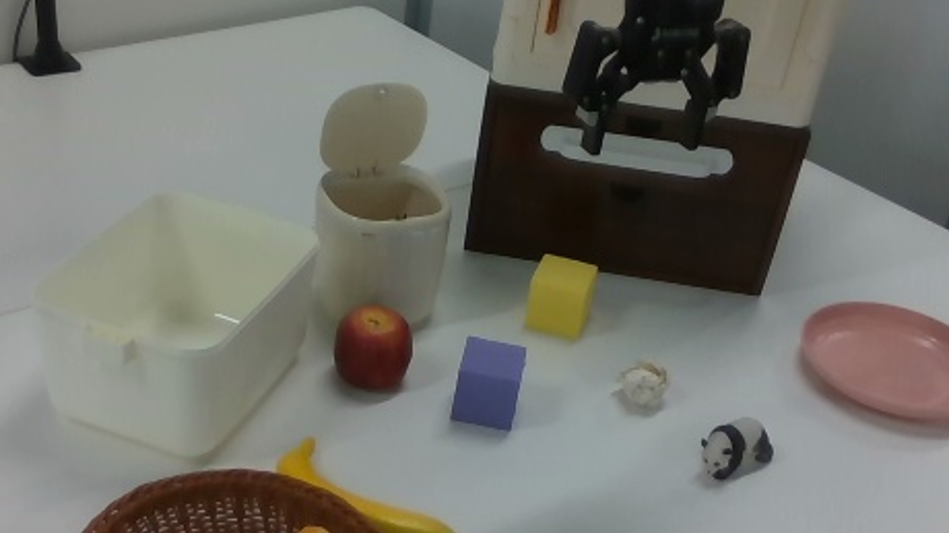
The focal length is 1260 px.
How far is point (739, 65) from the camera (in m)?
1.005
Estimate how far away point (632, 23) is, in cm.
95.8
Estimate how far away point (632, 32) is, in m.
0.959
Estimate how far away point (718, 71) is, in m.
1.026
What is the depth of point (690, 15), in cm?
93.6
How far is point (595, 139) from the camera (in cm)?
100.3
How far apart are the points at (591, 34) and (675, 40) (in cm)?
7.0
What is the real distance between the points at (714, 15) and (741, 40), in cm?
5.7
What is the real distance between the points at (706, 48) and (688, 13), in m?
0.061
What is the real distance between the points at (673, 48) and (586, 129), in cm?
9.0
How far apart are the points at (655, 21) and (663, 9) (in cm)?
1.2
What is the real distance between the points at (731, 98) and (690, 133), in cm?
4.3
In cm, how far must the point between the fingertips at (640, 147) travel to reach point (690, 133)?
4.4
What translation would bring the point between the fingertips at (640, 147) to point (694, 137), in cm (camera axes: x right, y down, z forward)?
4.4, -0.9, 0.1
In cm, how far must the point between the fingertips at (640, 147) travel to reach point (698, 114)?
5.3
